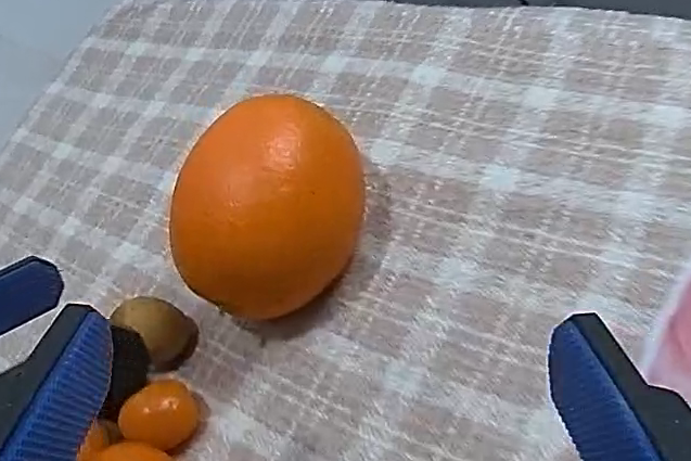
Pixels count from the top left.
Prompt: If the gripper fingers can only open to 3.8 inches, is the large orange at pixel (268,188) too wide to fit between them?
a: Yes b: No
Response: b

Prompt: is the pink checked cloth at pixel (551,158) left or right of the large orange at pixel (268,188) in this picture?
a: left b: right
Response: b

